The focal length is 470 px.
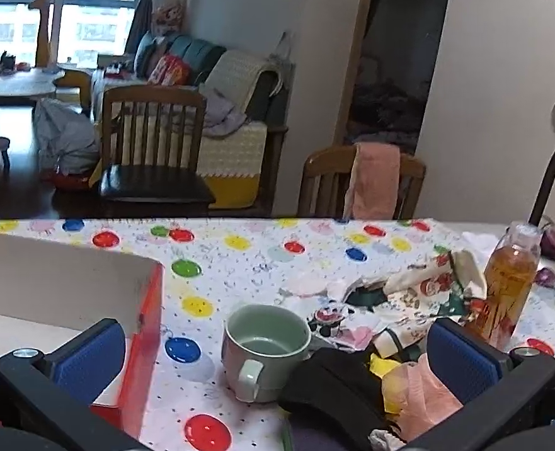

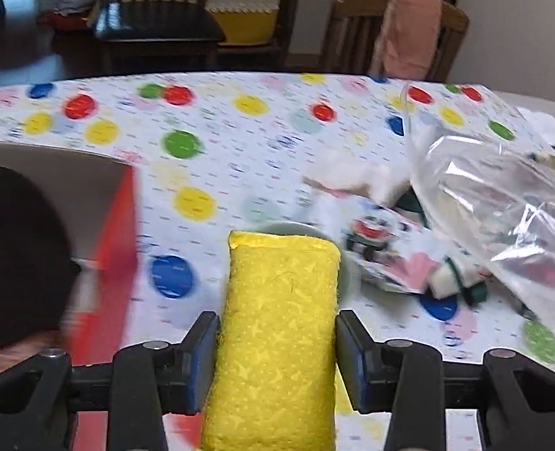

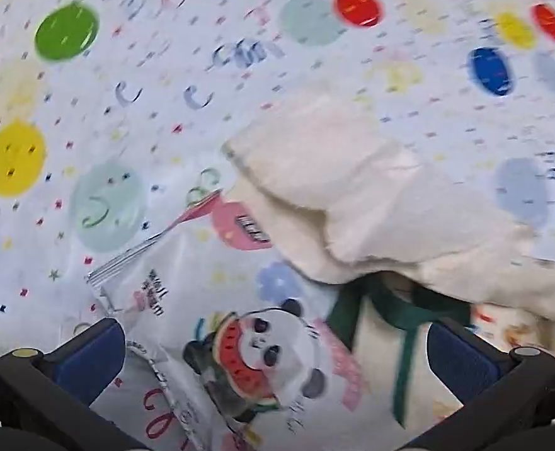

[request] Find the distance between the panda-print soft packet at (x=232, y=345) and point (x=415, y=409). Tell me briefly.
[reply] 0.08 meters
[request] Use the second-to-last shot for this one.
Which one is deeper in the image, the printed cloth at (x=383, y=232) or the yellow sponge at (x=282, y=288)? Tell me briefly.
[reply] The printed cloth is further away.
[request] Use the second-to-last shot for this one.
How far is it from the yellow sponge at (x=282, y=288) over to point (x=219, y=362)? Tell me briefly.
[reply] Just about 0.03 meters.
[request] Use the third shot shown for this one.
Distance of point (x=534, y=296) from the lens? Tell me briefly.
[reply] Looks like 0.18 meters.
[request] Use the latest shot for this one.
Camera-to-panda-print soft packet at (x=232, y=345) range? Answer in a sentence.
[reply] The camera is 0.18 meters from the panda-print soft packet at (x=232, y=345).
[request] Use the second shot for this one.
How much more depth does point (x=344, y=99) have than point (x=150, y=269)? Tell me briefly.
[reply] Around 0.26 meters deeper.
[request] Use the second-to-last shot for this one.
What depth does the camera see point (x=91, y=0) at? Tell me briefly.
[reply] That's 2.05 meters.
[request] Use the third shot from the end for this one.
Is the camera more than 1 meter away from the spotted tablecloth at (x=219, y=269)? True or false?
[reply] False.
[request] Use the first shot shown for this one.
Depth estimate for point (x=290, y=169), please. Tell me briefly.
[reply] About 2.46 meters.
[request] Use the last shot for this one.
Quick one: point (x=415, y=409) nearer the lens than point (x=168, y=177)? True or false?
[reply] True.
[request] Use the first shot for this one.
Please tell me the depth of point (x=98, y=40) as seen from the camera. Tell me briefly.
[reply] Maybe 4.42 meters.
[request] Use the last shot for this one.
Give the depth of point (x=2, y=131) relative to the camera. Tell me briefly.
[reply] Point (x=2, y=131) sits about 0.23 meters away.
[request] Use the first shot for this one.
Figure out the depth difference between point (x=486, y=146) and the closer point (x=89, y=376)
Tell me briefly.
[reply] Just about 1.11 meters.
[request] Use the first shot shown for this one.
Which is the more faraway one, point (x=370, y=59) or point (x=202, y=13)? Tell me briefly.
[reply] Probably point (x=370, y=59).
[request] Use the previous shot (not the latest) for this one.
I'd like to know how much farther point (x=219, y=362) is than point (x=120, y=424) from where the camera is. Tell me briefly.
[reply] I'd say 0.06 meters.
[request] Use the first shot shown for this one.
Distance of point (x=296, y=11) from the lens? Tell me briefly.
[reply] 2.23 meters or so.
